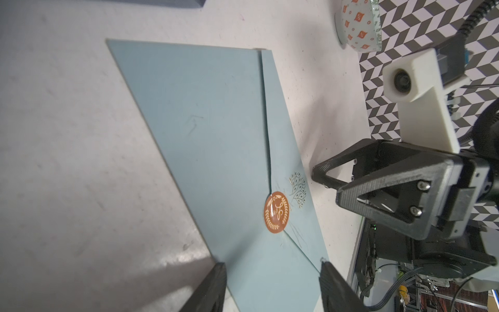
Which way do you shift the gripper sideways to widen the gap between it and the envelope?
=> Right
Is the miss distance between the gripper's straight path and the round seal at most 2.4 centimetres? Write 1 for yes and 0 for no.
=> 1
The round seal stays where it is. Does the envelope need to move up or down in the image to get there?
=> Down
